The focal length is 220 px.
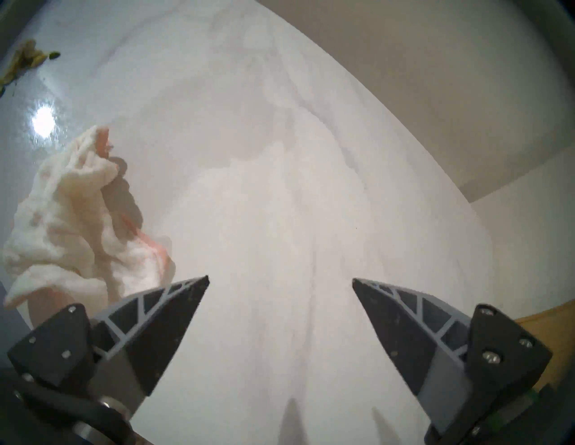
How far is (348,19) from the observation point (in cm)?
64.4

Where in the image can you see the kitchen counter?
[43,121]

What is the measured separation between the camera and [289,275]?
26.5 cm

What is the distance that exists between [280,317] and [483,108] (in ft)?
3.129

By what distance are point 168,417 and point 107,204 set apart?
210 millimetres

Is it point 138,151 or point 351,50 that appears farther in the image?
point 351,50

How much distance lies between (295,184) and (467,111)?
0.802 meters

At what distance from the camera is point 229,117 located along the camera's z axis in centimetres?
32.3

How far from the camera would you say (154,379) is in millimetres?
66

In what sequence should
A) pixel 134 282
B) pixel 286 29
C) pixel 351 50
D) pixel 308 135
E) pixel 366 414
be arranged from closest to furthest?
pixel 134 282 → pixel 366 414 → pixel 308 135 → pixel 286 29 → pixel 351 50

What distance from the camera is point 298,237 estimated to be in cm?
29.4

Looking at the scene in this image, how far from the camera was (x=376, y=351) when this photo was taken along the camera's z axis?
0.908 feet

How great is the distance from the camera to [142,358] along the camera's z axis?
0.060 meters

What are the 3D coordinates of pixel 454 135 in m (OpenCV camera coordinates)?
(0.659, -0.326, 0.747)

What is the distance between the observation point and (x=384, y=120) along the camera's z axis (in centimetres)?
58.1

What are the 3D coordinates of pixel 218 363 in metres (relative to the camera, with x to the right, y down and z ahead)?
(-0.062, 0.136, 0.193)

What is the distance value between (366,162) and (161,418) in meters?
0.502

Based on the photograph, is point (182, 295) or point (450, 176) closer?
point (182, 295)
